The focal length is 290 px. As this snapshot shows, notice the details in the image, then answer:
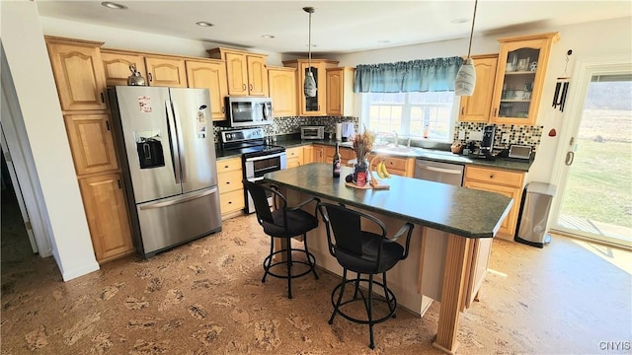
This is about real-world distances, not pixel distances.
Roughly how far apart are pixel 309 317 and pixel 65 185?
2443 millimetres

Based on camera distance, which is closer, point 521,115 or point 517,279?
point 517,279

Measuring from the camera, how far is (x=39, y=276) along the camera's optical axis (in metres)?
2.80

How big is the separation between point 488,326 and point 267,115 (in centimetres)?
375

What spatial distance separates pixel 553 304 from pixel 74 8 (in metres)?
4.77

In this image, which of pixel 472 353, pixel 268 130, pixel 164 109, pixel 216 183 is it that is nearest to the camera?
pixel 472 353

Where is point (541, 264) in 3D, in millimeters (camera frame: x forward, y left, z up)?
(2895, -2271, -879)

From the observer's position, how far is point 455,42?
3.88 m

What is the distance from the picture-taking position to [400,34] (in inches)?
140

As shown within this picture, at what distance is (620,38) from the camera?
2.91 meters

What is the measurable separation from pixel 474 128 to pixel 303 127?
2.74m

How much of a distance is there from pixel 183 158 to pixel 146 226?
0.80 m

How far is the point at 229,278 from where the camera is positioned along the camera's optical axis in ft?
8.94

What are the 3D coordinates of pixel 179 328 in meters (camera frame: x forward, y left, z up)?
(2.12, 1.01, -1.12)

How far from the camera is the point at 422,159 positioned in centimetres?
378

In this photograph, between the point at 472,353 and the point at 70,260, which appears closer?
the point at 472,353

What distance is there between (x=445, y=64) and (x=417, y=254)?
3.03 meters

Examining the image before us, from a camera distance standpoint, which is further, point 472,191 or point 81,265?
point 81,265

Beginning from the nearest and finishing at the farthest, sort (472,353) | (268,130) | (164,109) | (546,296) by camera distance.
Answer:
1. (472,353)
2. (546,296)
3. (164,109)
4. (268,130)

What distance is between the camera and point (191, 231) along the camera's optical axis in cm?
338

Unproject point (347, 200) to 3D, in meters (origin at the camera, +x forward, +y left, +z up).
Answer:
(2.05, -0.22, -0.17)

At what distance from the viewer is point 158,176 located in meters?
3.00

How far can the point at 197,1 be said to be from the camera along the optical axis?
237 centimetres
